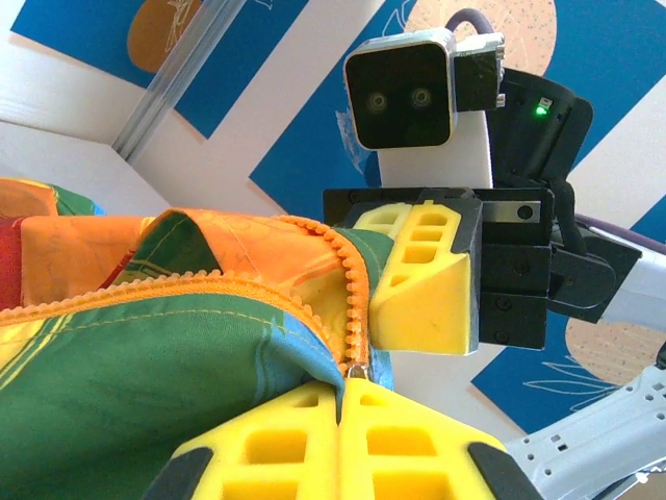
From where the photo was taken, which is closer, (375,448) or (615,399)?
(375,448)

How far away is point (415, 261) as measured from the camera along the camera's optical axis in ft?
0.446

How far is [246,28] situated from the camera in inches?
29.80

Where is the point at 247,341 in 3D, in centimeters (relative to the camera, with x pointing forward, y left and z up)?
(7.7, 1.6, -1.7)

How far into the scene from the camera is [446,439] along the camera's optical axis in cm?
6.6

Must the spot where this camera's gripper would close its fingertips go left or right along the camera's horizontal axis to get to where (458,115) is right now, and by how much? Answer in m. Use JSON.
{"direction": "right", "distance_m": 0.052}

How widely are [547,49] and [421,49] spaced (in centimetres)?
61.4

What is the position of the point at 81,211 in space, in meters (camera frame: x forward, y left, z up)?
(0.461, 0.286, 0.042)

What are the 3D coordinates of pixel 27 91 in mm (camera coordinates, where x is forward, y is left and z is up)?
(599, 453, 234)

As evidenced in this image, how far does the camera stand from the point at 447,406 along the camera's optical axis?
715 millimetres

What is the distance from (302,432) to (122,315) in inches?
1.66

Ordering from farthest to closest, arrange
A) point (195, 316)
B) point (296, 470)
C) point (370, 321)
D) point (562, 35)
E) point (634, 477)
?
point (562, 35) > point (634, 477) > point (370, 321) > point (195, 316) > point (296, 470)

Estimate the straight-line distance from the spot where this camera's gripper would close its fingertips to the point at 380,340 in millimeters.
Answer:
30

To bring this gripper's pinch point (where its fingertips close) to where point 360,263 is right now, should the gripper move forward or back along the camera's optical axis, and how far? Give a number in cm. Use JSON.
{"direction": "forward", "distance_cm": 2.4}

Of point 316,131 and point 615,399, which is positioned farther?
point 316,131

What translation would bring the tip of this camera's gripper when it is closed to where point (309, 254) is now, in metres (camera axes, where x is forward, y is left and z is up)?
(0.016, 0.008, 0.033)

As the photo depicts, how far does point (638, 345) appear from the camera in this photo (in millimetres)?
635

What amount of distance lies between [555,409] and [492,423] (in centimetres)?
10.3

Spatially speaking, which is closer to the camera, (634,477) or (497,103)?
(497,103)

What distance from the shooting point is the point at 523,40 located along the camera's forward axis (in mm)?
641

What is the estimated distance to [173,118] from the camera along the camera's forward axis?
31.52 inches

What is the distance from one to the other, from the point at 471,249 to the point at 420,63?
0.077 meters

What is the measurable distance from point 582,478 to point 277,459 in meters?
0.405

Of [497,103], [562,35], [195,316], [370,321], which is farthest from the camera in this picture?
[562,35]

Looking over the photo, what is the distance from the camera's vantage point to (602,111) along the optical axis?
62.4cm

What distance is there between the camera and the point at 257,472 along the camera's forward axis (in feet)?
0.194

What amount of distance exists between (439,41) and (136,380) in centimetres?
14.8
